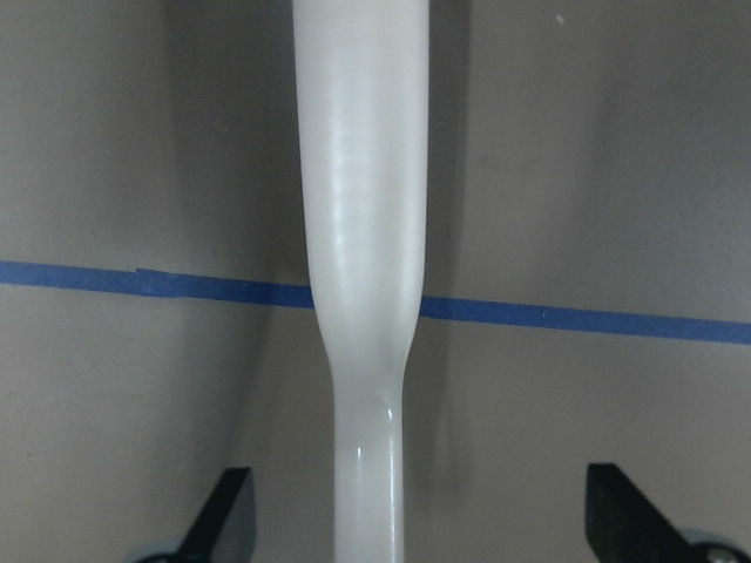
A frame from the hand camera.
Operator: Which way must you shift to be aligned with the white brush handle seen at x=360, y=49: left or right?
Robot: Left.
